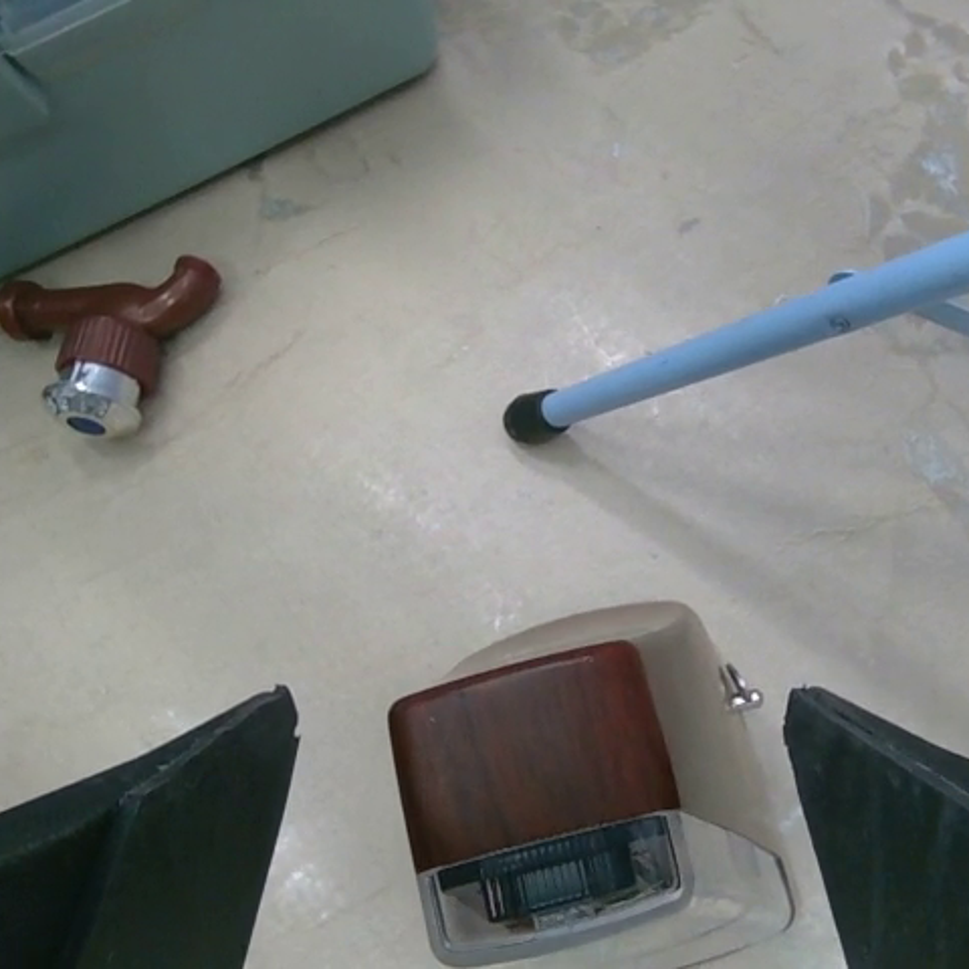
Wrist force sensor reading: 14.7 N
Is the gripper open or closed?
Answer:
The gripper is open.
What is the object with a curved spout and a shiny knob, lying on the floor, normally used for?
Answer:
It is a tap, which is normally used to control the flow of water.
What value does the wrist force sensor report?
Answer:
The wrist force sensor reports 14.7 N.
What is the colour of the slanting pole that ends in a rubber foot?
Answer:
The pole is light blue.
